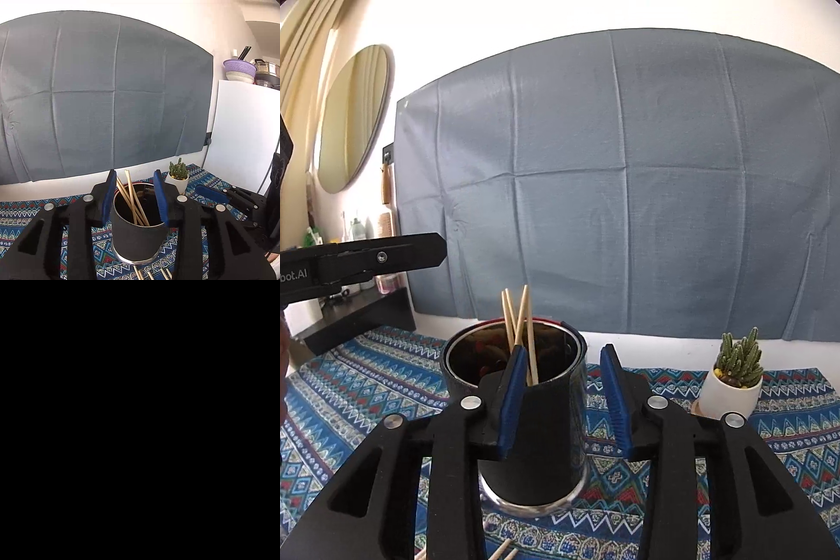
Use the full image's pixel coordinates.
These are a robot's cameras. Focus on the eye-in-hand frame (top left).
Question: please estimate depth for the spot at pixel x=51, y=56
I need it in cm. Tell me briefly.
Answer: About 27.2 cm from the camera.

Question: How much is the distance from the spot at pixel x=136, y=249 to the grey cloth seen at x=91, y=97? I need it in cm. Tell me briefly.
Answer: ~41.2 cm

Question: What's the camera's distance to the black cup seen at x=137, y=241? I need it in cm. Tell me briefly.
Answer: 15.3 cm.

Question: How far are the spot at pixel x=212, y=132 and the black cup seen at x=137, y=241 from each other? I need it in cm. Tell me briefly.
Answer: Just about 82.8 cm.

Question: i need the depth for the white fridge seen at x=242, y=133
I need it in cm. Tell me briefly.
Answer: Somewhere near 60.2 cm.

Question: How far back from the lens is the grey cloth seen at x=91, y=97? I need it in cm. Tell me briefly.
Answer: Depth: 38.5 cm.

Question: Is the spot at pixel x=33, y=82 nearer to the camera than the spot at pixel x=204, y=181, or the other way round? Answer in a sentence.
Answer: It looks like the spot at pixel x=33, y=82 is nearer.

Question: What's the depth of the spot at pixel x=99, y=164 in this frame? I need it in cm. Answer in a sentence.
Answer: The depth is 48.0 cm.

